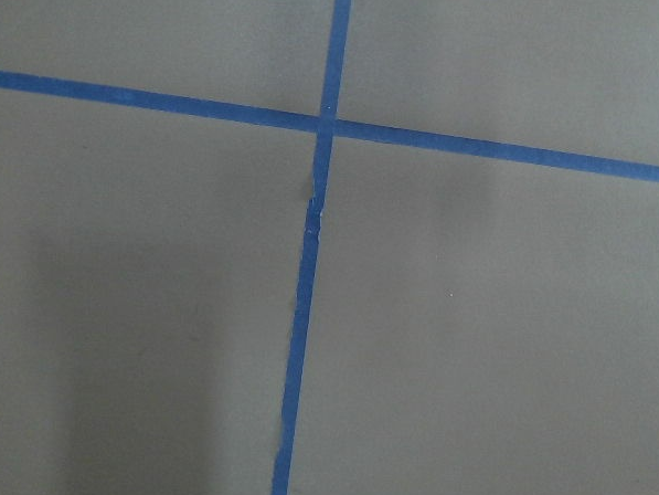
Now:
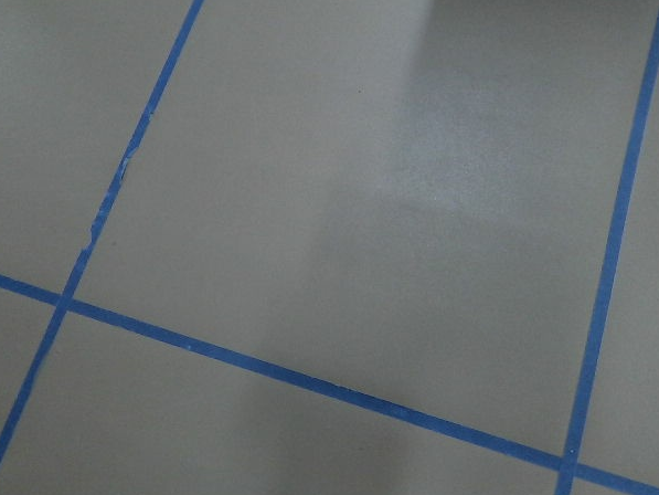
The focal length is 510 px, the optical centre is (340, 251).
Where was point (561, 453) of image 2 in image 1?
[318, 112]
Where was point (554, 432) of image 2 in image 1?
[308, 90]
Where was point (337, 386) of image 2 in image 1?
[40, 78]
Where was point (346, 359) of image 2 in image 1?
[45, 43]
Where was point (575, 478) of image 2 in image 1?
[335, 137]
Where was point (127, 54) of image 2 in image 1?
out of view
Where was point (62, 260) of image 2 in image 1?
out of view
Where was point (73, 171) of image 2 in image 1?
out of view
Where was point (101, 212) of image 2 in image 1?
out of view
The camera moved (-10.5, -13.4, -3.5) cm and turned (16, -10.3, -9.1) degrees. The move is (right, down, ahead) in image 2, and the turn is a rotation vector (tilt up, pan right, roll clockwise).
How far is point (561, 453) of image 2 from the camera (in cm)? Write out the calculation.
In image 1: (318, 112)
Lens distortion: small
Without the rotation = (318, 112) rotated by (-16, 10.3, 9.1) degrees = (420, 262)
Shift in y = 262 - 453 = -191 px
Pixels from centre = 262 - 251 = 11 px
Depth = (focal length * move down - pixels from centre * move ahead) / shift = (510 * (-13.4) - 11 * (-3.5)) / (-191) = (-6834 - (-38.5)) / (-191) = -6795.5 / (-191) = 35.6 cm
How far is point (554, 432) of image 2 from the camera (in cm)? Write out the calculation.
In image 1: (308, 90)
Lens distortion: small
Without the rotation = (308, 90) rotated by (-16, 10.3, 9.1) degrees = (413, 241)
Shift in y = 241 - 432 = -191 px
Pixels from centre = 241 - 251 = -10 px
Depth = (focal length * move down - pixels from centre * move ahead) / shift = (510 * (-13.4) - (-10) * (-3.5)) / (-191) = (-6834 - 35) / (-191) = -6869 / (-191) = 36.0 cm
